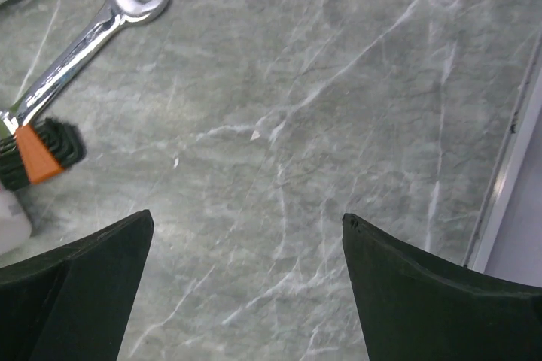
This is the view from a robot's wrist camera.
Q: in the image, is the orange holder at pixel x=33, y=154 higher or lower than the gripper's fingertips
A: Higher
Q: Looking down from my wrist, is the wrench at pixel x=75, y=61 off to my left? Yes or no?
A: Yes
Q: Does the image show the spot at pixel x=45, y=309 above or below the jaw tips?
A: Below
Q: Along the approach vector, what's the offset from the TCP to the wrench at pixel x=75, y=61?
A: 17.7 centimeters
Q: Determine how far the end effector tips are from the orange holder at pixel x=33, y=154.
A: 24.0 centimeters
